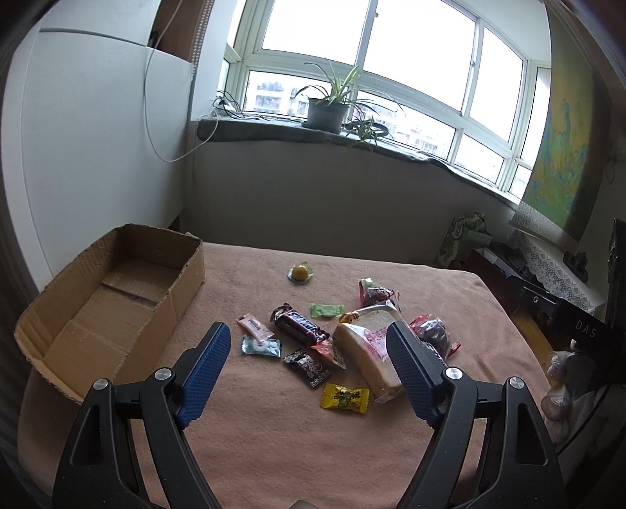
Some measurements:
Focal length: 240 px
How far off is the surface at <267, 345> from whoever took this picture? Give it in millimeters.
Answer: 261mm.
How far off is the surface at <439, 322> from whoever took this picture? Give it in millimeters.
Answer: 311mm.
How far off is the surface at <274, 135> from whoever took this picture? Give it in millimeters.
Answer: 689mm.
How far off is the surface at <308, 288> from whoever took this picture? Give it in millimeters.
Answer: 365mm.
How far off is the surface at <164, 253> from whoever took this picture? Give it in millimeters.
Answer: 321mm.
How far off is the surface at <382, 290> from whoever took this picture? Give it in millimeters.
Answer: 340mm.
